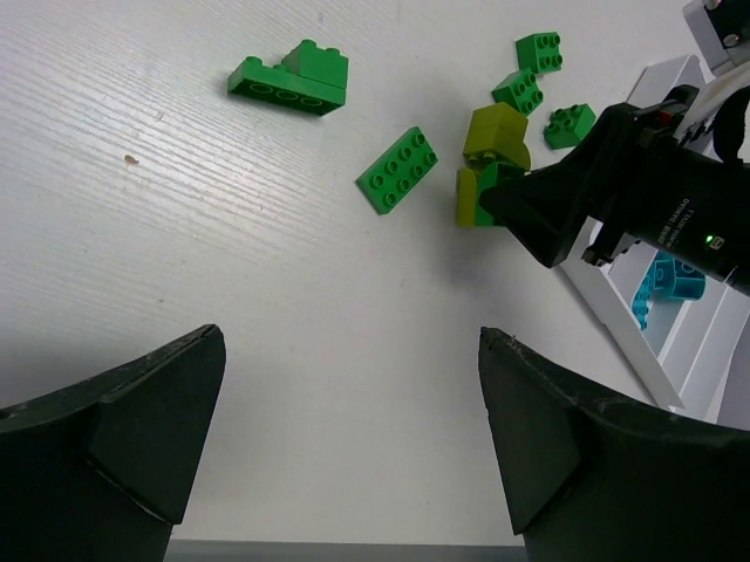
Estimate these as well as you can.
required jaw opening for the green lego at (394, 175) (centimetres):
3
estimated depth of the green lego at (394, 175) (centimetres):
33
